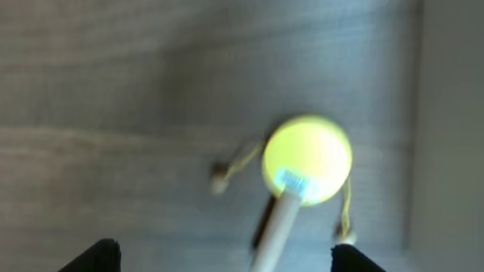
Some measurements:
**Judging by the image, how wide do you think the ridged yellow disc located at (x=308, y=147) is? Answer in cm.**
4.9 cm

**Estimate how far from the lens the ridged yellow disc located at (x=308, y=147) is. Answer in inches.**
8.5 in

